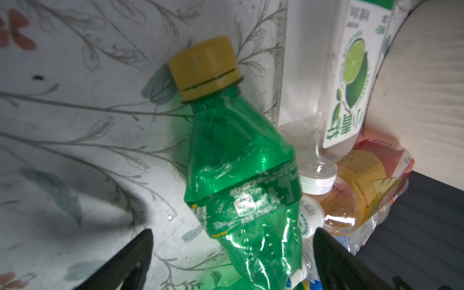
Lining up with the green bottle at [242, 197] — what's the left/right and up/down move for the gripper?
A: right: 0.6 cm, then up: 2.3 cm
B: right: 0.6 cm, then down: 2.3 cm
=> A
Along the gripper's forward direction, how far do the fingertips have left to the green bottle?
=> 0.6 cm.
